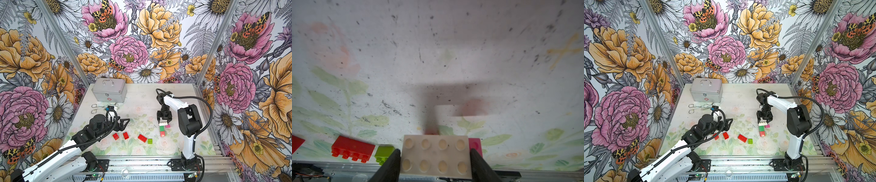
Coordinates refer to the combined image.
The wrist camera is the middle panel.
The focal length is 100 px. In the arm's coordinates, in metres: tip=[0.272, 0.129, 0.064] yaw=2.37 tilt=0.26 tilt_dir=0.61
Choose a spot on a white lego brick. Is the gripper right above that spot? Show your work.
White lego brick: pixel (436, 155)
Where the gripper would land: (438, 109)
Error right in the image ≈ 0.002 m
Error up in the image ≈ 0.014 m (as if seen from straight overhead; perspective puts the point's pixel below the landing spot)
Image right, in the arm's axes = (cos(yaw), sin(yaw)) = (cos(2.37), sin(2.37)) = (-0.717, 0.697)
Image up, in the arm's axes = (-sin(yaw), cos(yaw)) = (-0.697, -0.717)
Move = error right × image right + error up × image up = 0.002 × (-0.717, 0.697) + 0.014 × (-0.697, -0.717) = (-0.011, -0.009) m
New position = tip + move = (0.272, 0.129) + (-0.011, -0.009) = (0.261, 0.120) m
Distance to move = √((-0.011)² + (-0.009)²) = 0.014 m
Lined up (within 0.02 m)? 0.014 < 0.02, so yes
